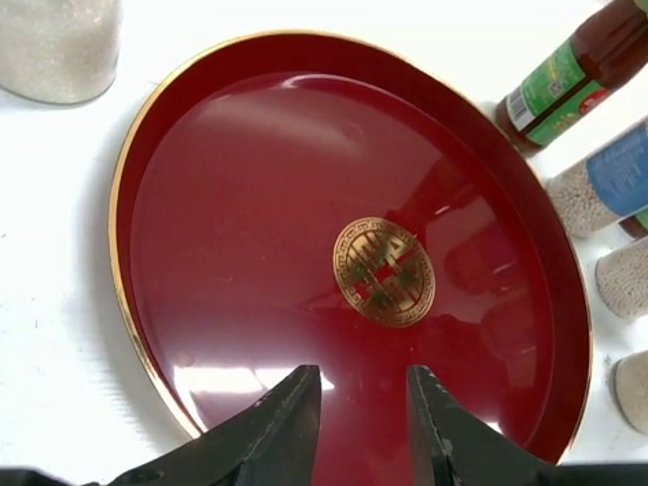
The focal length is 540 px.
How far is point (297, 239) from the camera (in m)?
0.297
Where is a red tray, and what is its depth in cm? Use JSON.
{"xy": [224, 188], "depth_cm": 28.4}
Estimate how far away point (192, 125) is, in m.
0.285
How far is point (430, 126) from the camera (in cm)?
38.4
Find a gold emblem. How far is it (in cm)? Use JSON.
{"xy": [385, 268], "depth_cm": 32.2}
